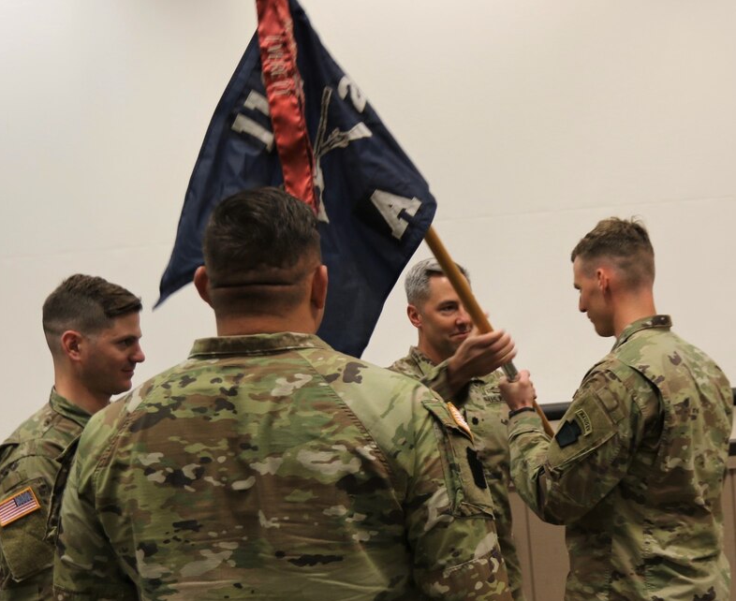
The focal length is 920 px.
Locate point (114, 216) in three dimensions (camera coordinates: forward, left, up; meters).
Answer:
(3.45, 0.95, 0.31)

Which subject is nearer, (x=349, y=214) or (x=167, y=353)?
(x=349, y=214)

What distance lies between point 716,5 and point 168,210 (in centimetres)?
214

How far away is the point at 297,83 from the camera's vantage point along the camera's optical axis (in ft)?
6.27

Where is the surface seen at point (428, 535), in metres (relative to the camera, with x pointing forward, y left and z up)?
(1.19, -0.08, -0.30)

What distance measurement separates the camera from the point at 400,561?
122 centimetres

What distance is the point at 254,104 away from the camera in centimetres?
192

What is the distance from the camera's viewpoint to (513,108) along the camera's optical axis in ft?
11.1

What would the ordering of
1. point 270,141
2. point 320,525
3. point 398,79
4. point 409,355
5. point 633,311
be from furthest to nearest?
point 398,79 > point 409,355 > point 633,311 > point 270,141 > point 320,525

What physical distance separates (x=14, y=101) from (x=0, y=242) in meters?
0.54

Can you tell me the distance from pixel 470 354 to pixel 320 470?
60 centimetres

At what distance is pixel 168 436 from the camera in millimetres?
1204

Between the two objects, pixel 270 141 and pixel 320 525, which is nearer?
pixel 320 525

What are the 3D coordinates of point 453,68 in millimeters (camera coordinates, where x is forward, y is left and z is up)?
(3391, -314, 850)

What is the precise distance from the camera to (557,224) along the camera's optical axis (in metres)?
3.37

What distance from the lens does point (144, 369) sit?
342 cm

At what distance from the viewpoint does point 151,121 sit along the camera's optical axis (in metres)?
3.44

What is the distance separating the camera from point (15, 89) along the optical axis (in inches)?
137

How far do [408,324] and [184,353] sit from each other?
2.75 feet

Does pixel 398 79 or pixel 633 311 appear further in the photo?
pixel 398 79

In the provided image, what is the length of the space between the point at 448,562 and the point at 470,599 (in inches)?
2.2

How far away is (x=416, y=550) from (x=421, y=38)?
2535mm

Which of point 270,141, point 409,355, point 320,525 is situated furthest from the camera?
point 409,355
